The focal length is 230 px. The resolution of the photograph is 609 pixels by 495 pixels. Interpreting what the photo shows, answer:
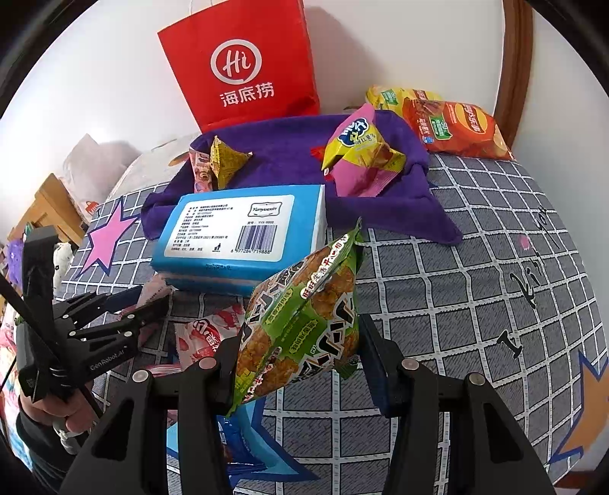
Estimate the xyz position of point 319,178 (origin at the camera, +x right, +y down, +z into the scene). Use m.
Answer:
(0.012, -0.101, 0.279)

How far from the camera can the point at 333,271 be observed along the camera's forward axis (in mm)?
77

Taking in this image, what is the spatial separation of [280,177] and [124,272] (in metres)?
0.259

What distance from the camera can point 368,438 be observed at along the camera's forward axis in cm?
13.1

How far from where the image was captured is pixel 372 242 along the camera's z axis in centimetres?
22.7

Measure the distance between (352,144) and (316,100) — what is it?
0.650 ft

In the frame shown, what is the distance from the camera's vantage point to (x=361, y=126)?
20.3 centimetres

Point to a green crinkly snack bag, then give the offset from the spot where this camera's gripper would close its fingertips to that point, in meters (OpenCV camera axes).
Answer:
(304, 316), offset (-0.003, -0.018, -0.054)

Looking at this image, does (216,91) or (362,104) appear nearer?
(216,91)

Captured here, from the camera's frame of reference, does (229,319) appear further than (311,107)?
No

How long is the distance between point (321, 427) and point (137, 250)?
0.318 m

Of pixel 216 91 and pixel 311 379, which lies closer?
pixel 311 379

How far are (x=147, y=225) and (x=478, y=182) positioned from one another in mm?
466

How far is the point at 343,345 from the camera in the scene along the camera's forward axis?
0.088 metres

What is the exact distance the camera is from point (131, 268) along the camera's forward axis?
255 mm

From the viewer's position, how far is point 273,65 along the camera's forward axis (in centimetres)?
26.6

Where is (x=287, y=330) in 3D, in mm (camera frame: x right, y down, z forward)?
(-7, 23, 73)

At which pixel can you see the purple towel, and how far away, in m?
[289,152], 0.326 m

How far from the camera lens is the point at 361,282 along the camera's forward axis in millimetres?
206
